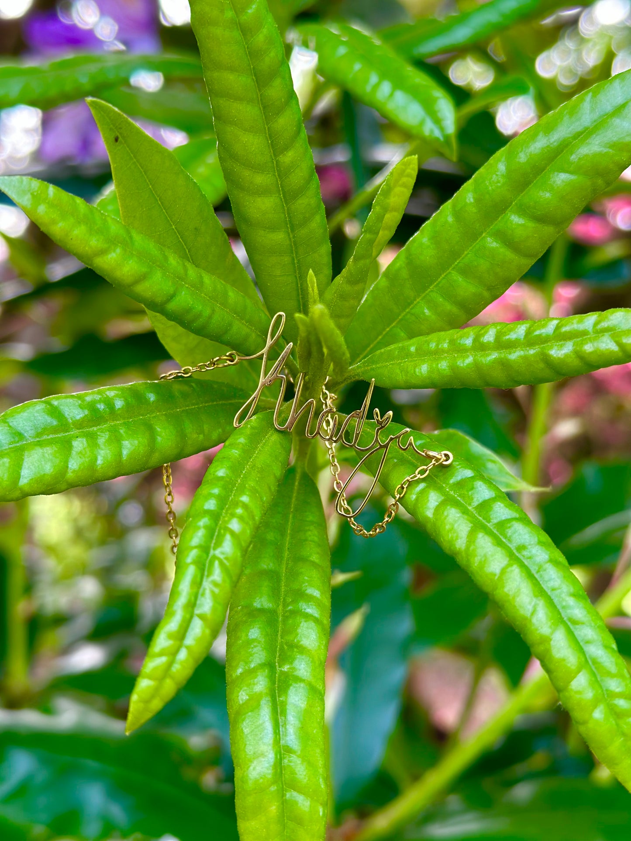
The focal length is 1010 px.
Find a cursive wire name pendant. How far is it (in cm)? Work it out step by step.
Pixel: (316, 431)
Endpoints: (170, 371), (422, 477)
Apparent size = √((422 - 170)² + (477 - 371)²) = 273 px
Actual size ≈ 5.0 cm
Depth = focal length · actual size / apparent size = 1010 · 5.0 / 273 = 18.5 cm
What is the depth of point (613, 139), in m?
0.166
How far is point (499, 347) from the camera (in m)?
0.167
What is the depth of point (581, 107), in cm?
16.9
